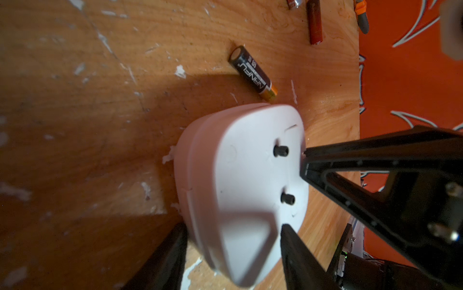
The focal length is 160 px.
To bring the black-and-gold AA battery near (241, 61) to the red battery near (314, 14), is the motion to the right or to the left in the image?
right
Down or up in the picture: which way must the black-and-gold AA battery near (241, 61) go to end up at the red battery near (314, 14)?
up
Would carrying the black-and-gold AA battery near (241, 61) to the red battery near (314, 14) move it farther from the camera or closer to the camera?
farther
